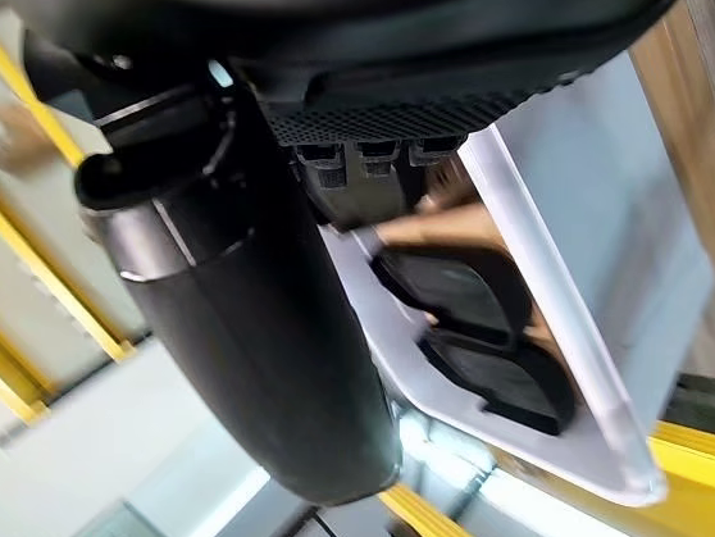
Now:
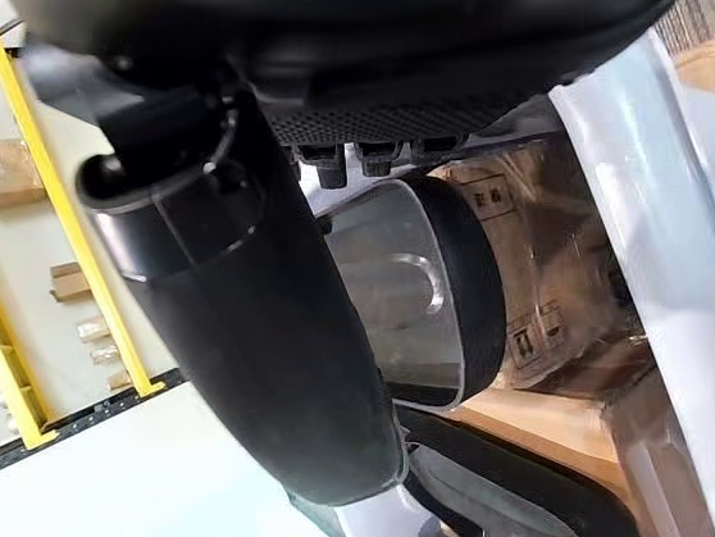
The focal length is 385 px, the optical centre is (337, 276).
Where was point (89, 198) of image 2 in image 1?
on the gripper
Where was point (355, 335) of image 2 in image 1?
on the gripper
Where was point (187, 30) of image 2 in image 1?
on the gripper
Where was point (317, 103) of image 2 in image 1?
on the gripper
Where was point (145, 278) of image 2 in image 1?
on the gripper
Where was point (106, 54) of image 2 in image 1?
on the gripper
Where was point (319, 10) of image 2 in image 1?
on the gripper
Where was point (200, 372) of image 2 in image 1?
on the gripper
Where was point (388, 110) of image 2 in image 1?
on the gripper
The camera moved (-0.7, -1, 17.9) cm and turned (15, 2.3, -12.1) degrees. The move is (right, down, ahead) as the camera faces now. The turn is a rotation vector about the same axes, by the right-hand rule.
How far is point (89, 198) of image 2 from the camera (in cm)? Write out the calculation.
Same point in image 1: it moves with the camera, so can't triangulate
Depth by eye ≈ 5.9 cm
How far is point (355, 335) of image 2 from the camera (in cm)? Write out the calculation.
Same point in image 1: it moves with the camera, so can't triangulate
Depth by eye ≈ 8.2 cm
